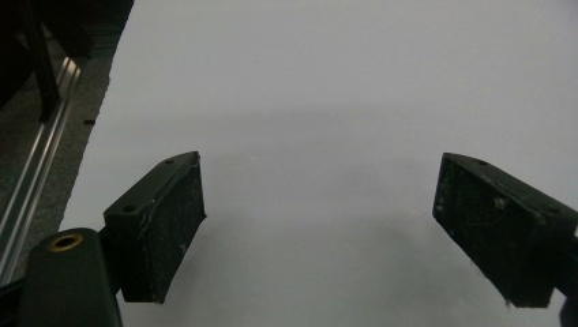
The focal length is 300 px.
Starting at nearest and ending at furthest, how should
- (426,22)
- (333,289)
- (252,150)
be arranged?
1. (333,289)
2. (252,150)
3. (426,22)

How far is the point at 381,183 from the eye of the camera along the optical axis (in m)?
0.133

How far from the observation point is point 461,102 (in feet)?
0.511

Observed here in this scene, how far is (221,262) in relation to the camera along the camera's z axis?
116 millimetres

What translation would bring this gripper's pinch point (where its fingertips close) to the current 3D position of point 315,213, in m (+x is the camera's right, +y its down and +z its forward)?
(0.001, 0.019, 0.015)

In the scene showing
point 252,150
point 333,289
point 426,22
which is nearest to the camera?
point 333,289

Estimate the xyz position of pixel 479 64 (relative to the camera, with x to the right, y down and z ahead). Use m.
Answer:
(0.111, -0.058, 0.171)

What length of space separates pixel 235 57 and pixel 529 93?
16.6cm

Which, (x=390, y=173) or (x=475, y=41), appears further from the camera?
(x=475, y=41)

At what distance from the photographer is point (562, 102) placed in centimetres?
15.4

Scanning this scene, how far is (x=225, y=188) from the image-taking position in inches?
5.25

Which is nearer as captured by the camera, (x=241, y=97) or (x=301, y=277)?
(x=301, y=277)

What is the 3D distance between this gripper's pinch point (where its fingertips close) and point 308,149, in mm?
33

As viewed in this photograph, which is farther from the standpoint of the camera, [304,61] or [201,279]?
[304,61]

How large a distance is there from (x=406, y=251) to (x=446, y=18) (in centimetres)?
16.4

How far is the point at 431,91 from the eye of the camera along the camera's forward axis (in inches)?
6.31

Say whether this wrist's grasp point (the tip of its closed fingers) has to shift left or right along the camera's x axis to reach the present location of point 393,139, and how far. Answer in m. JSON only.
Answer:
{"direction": "right", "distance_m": 0.041}

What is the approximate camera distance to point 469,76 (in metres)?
0.166

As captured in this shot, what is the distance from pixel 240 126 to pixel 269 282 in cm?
7.8

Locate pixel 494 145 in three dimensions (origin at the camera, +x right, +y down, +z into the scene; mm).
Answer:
(98, -9, 141)

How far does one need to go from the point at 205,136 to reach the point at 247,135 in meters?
0.021

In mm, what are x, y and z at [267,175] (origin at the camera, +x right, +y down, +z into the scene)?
(-10, 5, 137)

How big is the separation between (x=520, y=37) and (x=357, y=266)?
0.589 ft

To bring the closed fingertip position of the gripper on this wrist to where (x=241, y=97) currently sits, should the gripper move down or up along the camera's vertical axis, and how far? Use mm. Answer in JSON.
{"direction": "up", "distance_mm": 38}

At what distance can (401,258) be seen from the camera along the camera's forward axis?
0.377ft

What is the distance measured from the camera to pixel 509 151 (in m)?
0.139

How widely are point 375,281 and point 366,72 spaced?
11.3 cm
